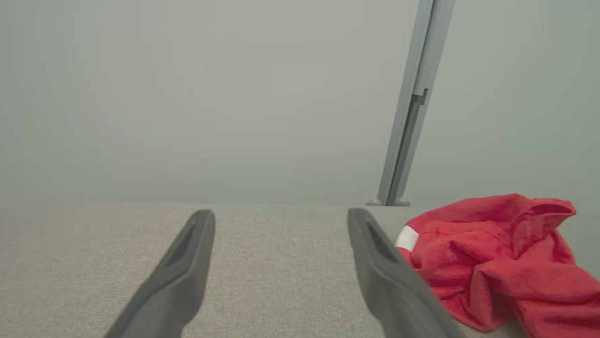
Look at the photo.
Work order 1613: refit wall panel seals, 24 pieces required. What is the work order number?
The work order number is 1613.
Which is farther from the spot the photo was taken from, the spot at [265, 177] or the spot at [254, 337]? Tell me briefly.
The spot at [265, 177], I'd say.
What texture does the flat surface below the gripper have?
Fine, speckled and fabric-like
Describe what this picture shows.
Two grey gripper fingers reach over a beige surface with a crumpled red cloth on the right, in front of a pale grey wall with a metal post.
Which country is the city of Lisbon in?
Lisbon is in Portugal.
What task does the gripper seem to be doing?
It may be about to pick up or fold the red cloth, but it isn't holding anything yet.
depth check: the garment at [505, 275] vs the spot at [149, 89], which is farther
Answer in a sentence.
The spot at [149, 89] lies farther out.
